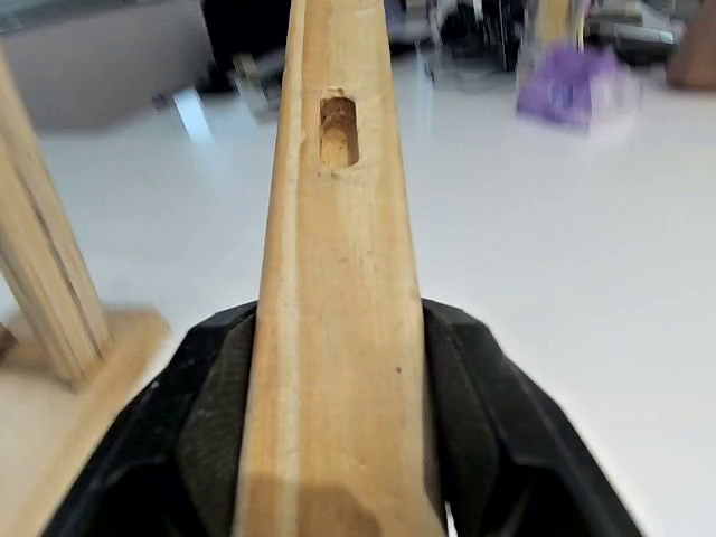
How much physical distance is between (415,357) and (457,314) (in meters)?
0.014

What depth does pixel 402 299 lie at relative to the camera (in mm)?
83

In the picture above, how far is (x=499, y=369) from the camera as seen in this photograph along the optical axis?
0.062 m

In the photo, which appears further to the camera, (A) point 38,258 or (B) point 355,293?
(A) point 38,258

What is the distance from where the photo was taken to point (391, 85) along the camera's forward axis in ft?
0.370

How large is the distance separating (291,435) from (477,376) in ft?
0.125

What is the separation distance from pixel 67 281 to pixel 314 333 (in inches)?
7.76

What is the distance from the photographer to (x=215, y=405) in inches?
2.48

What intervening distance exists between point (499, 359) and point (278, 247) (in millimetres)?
58

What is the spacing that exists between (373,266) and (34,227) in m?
0.194

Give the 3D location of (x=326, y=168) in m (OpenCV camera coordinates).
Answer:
(-0.008, -0.035, 0.098)

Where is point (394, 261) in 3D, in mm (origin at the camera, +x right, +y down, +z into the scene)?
(11, -7, 87)

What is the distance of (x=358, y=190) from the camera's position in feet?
0.314

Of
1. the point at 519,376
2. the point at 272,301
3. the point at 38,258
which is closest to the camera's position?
the point at 519,376

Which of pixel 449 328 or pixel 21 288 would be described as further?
pixel 21 288

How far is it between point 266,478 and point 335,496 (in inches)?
0.53

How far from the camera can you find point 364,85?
0.110m

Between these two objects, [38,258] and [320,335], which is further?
[38,258]

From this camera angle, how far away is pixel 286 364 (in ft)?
0.247

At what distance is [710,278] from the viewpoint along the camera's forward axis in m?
0.243

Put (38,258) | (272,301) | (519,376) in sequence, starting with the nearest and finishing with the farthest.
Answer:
(519,376), (272,301), (38,258)

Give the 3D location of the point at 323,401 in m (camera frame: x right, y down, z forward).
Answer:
(-0.006, 0.024, 0.072)

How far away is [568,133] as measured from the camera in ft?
1.453
